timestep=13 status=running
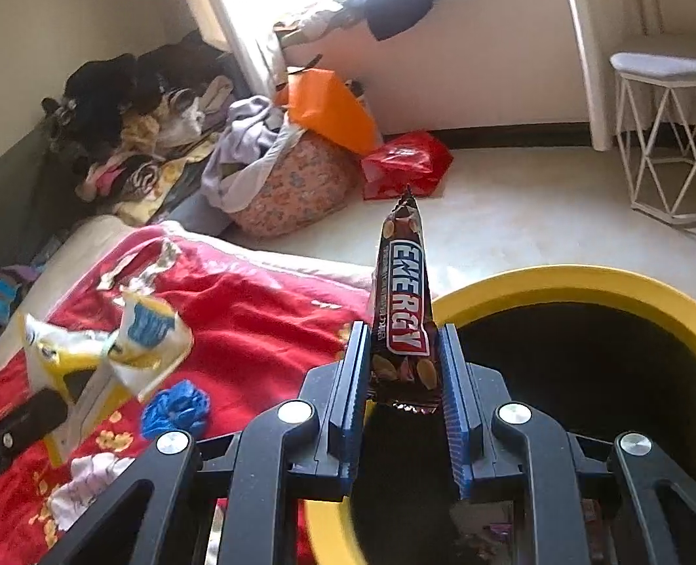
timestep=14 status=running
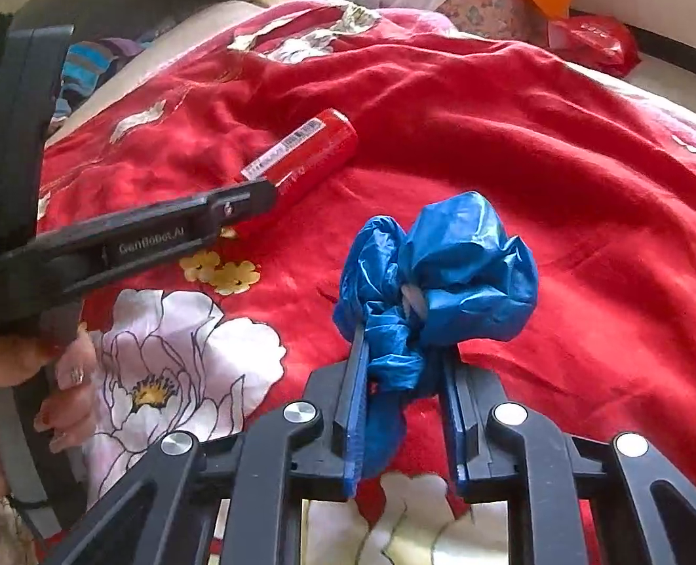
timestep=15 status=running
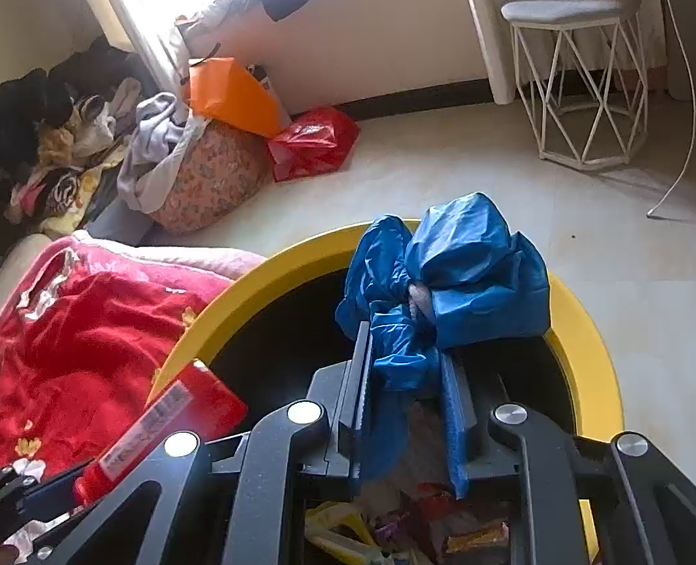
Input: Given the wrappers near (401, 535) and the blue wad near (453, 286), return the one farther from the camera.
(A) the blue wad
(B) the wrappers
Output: B
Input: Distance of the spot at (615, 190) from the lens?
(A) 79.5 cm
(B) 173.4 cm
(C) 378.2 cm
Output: A
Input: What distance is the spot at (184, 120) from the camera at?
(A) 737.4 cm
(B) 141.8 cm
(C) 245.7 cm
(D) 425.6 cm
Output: B
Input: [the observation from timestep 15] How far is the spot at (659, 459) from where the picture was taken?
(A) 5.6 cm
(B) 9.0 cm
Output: A
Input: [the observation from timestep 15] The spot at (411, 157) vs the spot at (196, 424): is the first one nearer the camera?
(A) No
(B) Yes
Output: A
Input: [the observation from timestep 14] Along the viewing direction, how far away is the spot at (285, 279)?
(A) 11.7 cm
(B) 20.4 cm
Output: B
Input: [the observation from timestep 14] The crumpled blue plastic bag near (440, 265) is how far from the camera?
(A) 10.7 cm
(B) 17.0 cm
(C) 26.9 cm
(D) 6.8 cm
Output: A
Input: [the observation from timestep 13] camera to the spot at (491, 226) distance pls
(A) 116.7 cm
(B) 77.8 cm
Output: A
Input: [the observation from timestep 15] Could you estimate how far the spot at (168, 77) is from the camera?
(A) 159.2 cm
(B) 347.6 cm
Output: A
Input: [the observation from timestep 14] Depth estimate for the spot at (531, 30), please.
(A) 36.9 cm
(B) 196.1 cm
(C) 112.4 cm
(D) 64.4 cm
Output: C
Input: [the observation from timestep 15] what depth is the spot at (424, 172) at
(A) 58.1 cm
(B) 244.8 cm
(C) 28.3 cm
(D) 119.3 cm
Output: D
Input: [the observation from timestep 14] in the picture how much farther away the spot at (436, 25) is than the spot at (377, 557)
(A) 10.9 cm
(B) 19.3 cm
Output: B
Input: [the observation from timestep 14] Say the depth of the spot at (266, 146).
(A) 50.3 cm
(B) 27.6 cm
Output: B
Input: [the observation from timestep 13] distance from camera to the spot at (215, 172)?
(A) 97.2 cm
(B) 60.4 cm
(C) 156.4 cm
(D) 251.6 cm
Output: C
